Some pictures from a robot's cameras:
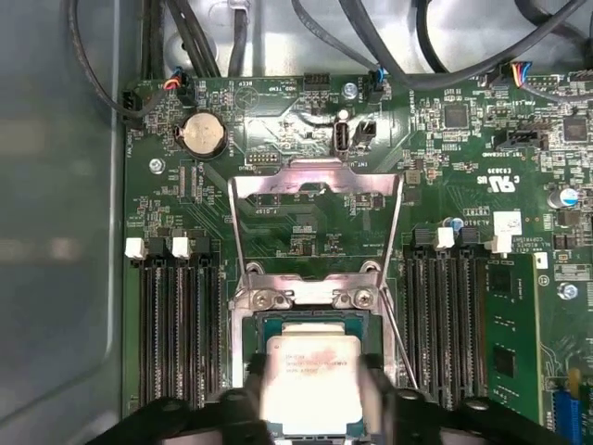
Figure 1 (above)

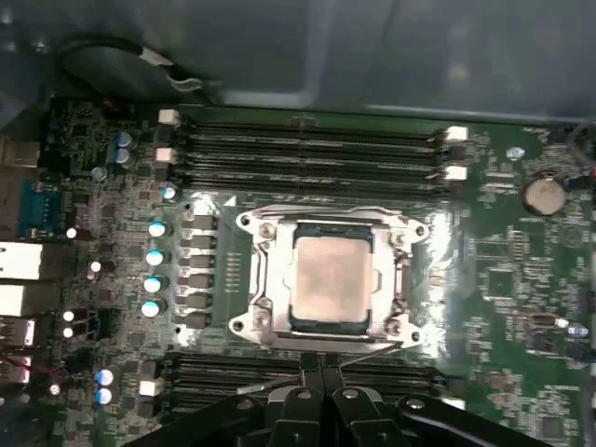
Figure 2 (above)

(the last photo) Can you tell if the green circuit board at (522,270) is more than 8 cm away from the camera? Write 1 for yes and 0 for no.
1
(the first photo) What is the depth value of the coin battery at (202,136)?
17.3 cm
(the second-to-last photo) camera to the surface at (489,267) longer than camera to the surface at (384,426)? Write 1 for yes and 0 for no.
1
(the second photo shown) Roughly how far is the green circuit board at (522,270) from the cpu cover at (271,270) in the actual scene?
13.5 cm
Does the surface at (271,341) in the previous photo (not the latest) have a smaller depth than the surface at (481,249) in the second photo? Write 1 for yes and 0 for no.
1
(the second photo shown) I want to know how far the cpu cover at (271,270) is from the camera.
19.2 cm
